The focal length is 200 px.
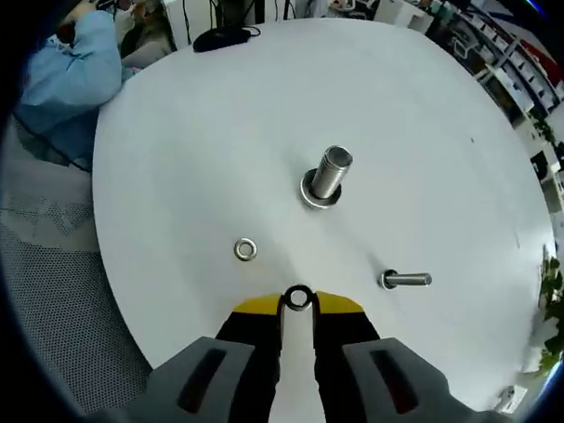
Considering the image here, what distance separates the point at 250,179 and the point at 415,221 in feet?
0.58

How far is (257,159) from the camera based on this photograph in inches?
7.41

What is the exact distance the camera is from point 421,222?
0.17 metres

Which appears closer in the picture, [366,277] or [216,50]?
[366,277]

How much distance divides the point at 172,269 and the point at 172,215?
0.170ft

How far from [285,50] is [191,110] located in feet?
0.65

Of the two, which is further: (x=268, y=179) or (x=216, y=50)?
(x=216, y=50)

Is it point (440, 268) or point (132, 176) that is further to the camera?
point (132, 176)

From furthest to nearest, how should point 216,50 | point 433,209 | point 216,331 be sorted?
point 216,50 → point 433,209 → point 216,331

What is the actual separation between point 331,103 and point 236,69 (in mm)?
156

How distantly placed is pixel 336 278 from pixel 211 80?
30.0cm

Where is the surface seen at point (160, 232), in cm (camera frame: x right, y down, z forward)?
(-11.9, 2.2, 16.5)

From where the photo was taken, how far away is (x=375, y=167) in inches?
7.48

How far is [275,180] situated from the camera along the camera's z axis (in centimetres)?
18.2

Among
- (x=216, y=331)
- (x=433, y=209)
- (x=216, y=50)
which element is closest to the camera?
(x=216, y=331)

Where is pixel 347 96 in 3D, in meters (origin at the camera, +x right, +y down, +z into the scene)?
(0.086, -0.155, 0.221)

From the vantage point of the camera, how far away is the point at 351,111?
213 mm

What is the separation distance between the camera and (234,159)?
0.616 feet

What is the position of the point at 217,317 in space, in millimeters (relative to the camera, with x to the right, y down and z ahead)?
(-56, 92, 146)

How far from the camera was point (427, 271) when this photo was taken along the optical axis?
15.9cm

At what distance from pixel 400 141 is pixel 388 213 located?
0.10m

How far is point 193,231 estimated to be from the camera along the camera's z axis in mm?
167

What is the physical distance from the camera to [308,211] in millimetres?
175
